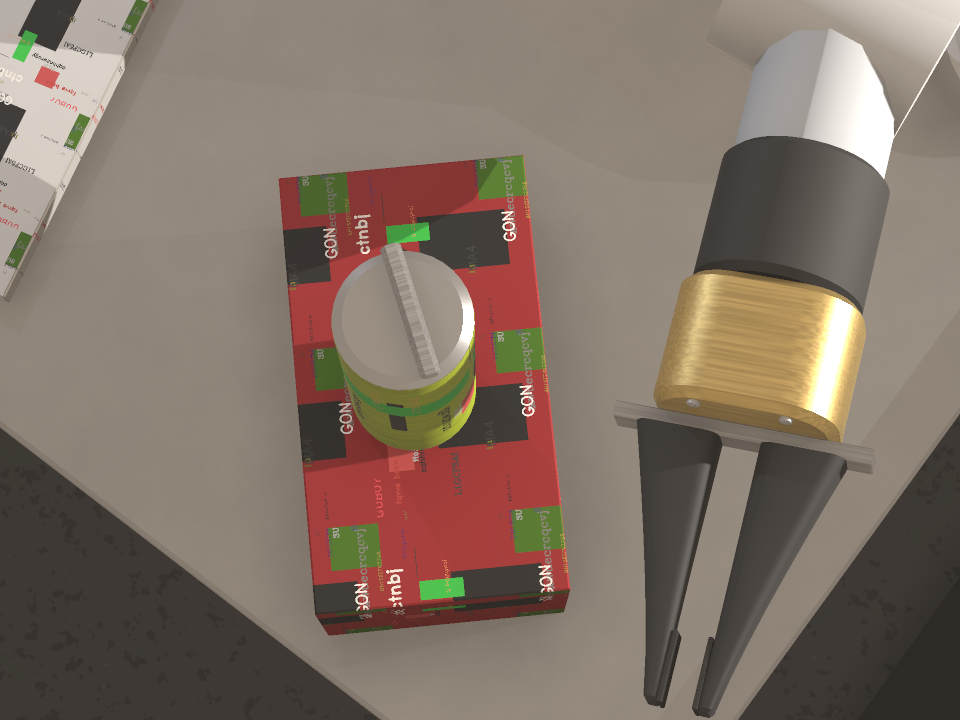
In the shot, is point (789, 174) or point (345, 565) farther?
point (345, 565)

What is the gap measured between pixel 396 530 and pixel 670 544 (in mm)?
173

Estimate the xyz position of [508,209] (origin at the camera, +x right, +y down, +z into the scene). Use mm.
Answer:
(12, -65, 1021)

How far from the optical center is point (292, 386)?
1.094m

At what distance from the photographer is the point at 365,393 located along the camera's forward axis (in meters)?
0.901

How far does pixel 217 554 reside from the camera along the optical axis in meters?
1.077

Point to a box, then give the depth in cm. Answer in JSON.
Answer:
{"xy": [460, 492], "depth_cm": 99.5}

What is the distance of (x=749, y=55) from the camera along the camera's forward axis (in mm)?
914

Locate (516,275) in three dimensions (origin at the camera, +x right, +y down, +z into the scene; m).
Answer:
(0.016, -0.036, 1.015)

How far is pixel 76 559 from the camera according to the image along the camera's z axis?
1838 millimetres

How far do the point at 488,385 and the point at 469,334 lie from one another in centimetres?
13.2

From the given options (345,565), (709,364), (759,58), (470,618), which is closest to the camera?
(709,364)

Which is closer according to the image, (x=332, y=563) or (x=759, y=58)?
(x=759, y=58)

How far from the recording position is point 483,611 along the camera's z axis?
1034 millimetres

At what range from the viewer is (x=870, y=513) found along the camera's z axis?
3.545 ft

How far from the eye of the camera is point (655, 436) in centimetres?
86.5

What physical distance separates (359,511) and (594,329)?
0.168 metres

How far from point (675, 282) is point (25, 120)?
314mm
